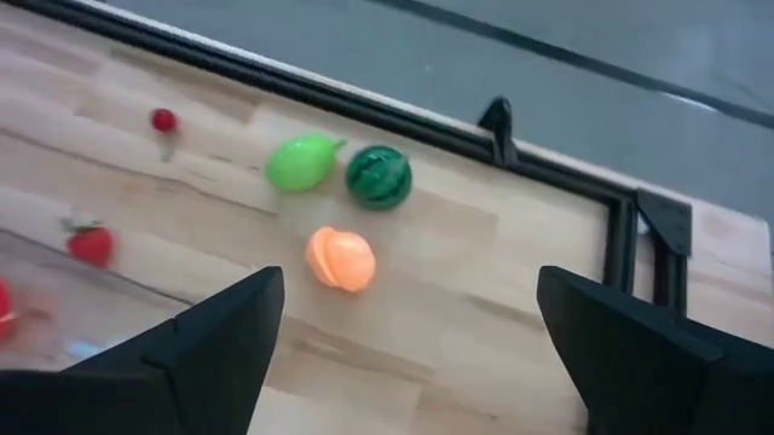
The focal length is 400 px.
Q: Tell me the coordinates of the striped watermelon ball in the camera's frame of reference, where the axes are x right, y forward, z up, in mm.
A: (-6, 347, 41)
